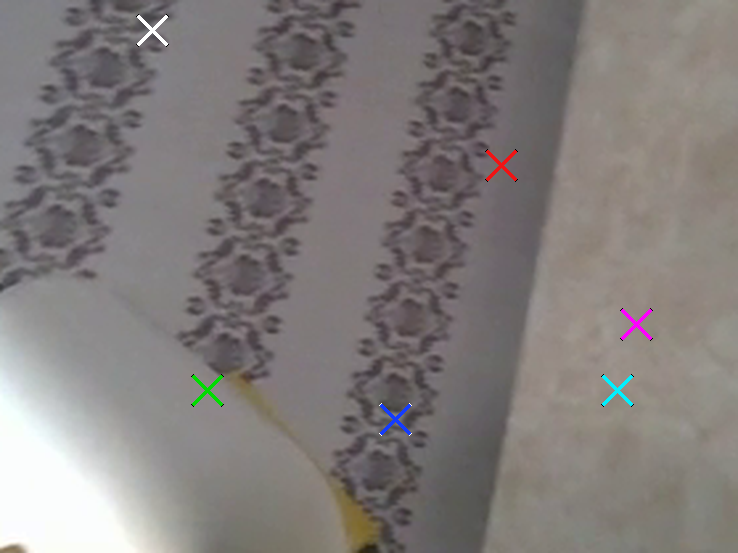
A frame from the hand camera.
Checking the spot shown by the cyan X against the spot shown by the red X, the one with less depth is the spot shown by the cyan X.
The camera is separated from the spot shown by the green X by 0.110 meters.
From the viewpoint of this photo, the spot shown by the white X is 0.786 meters away.
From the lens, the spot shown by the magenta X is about 0.629 meters away.
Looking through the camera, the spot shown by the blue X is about 0.816 meters away.
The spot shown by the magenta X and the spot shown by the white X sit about 0.417 meters from each other.
